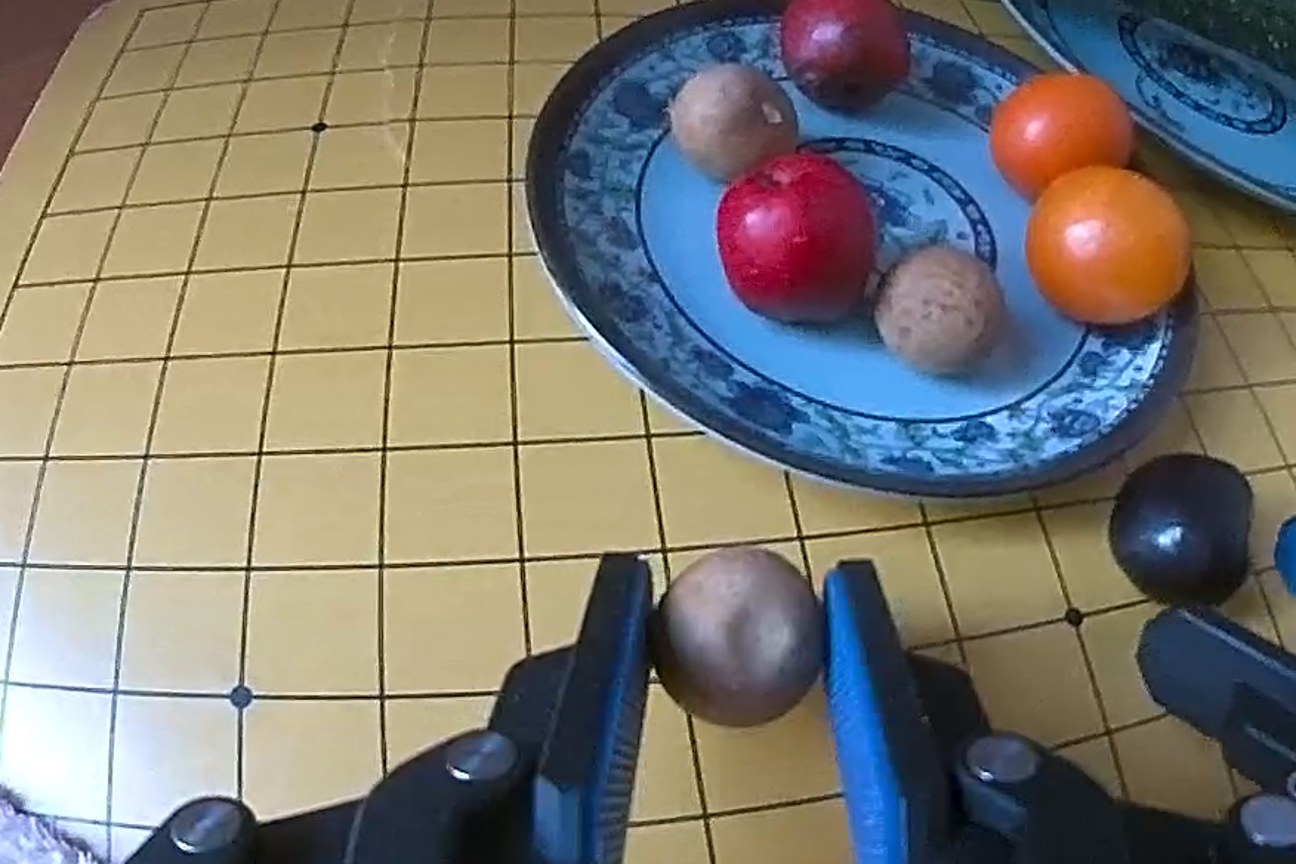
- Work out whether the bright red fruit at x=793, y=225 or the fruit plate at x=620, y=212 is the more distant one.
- the fruit plate
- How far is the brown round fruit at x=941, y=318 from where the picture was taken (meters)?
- 0.157m or so.
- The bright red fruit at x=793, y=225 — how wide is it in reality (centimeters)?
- About 2.9cm across.
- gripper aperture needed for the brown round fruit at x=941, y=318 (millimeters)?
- I'd say 23mm.
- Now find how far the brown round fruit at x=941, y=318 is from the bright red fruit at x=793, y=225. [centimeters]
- Roughly 3.1cm.
